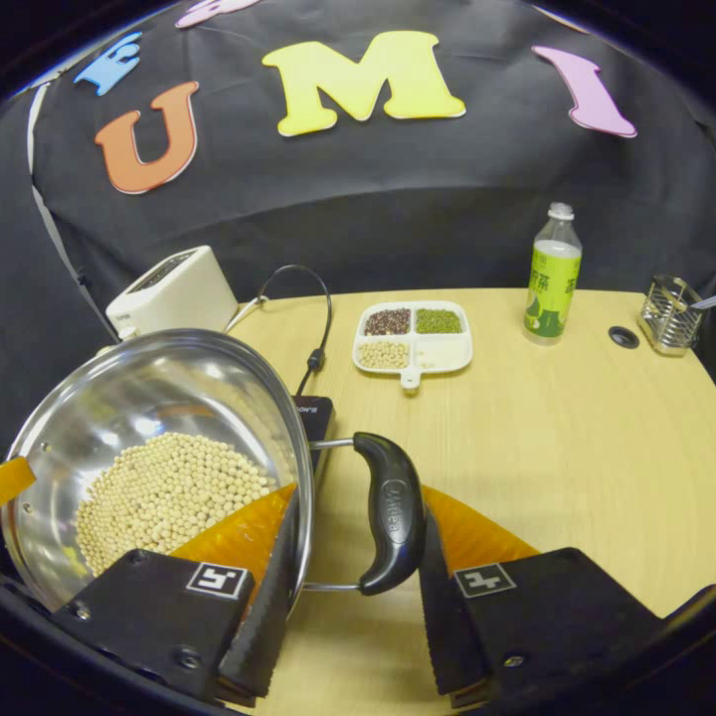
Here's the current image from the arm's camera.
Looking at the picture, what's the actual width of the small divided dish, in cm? 16.4
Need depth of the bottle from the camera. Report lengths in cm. 29.9
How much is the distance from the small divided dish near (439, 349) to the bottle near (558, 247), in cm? 22.1
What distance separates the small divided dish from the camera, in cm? 41.2
